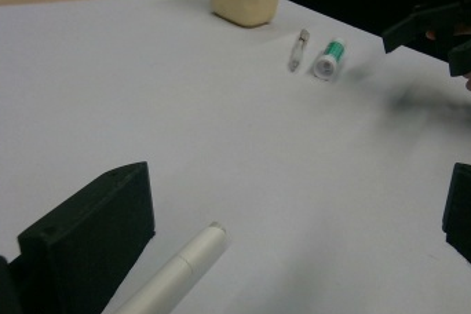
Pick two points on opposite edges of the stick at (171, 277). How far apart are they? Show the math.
Actual size ≈ 1.7 cm
Edge pixels: (162, 267), (186, 293)
Size in the image = √((186 − 162)² + (293 − 267)²) = 35 px
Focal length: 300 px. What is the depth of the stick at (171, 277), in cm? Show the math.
Distance from the camera = focal length × actual size / size in the image = 300 × 1.7 / 35 = 14.6 cm
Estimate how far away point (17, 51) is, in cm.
26.2
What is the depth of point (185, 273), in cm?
14.5
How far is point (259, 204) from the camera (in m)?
0.192
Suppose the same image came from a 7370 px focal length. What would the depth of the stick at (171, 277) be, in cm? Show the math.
Distance from the camera = focal length × actual size / size in the image = 7370 × 1.7 / 35 = 358.0 cm
